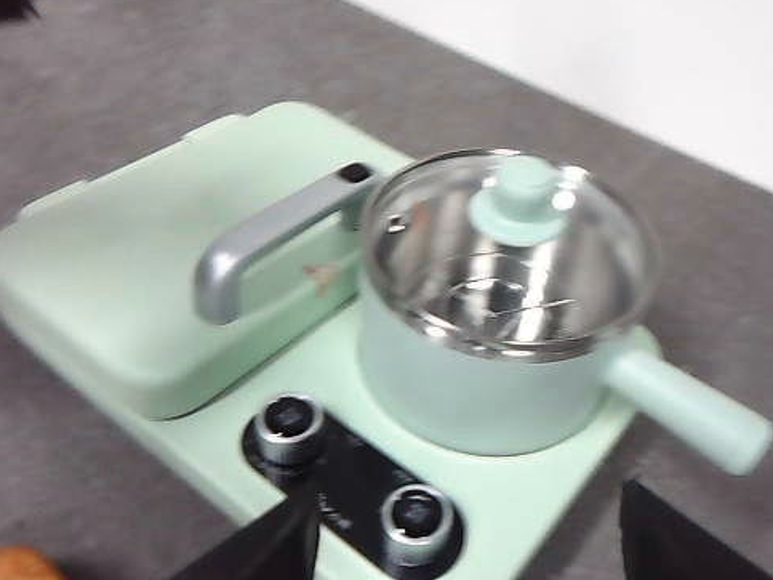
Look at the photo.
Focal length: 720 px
The actual length of the lid at (508,279) is close to 15 cm.
